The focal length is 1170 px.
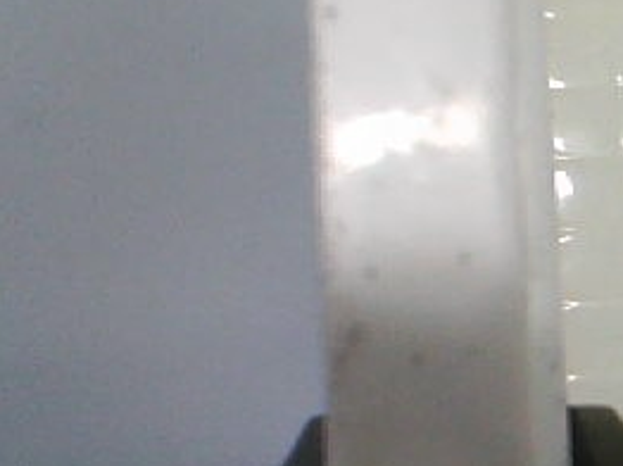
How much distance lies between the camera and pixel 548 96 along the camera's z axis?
28.4cm

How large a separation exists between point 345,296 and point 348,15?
0.02 m

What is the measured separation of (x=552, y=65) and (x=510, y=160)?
221 mm

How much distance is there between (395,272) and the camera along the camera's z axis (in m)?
0.08

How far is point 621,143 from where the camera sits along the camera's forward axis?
0.948 ft

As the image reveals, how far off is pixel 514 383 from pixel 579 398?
0.21 m

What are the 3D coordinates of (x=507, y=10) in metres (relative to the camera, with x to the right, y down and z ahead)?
(0.014, -0.016, 0.082)

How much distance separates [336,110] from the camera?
0.08 metres

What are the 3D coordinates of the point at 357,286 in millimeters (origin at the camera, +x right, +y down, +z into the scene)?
(3, 4, 82)

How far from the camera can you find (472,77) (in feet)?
0.27

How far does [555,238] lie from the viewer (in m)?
0.29

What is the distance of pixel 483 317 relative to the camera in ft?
0.27

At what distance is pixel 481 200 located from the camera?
8.2 centimetres

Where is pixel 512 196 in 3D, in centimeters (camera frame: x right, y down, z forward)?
(1.4, -0.3, 8.2)

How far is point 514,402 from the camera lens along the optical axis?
0.08 meters
